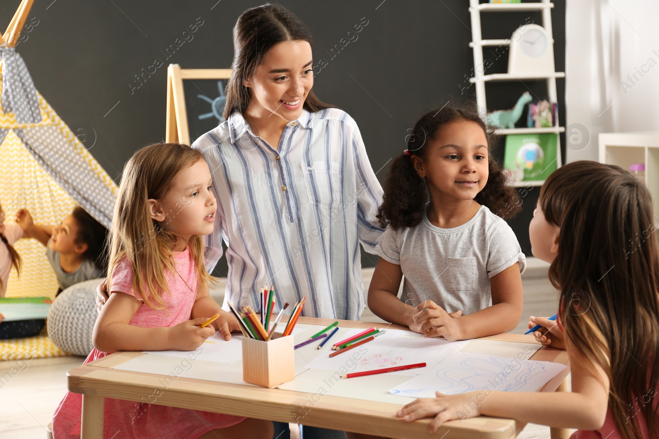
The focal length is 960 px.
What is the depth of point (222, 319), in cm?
220.9
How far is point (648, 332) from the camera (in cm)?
190.7
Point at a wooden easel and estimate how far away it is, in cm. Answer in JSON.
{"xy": [178, 98], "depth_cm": 400.7}
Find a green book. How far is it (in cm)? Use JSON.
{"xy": [531, 155], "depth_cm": 462.9}
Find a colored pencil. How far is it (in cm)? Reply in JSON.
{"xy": [384, 370], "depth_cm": 194.2}
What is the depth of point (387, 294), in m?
2.289
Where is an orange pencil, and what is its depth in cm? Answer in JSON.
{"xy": [351, 347], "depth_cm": 206.5}
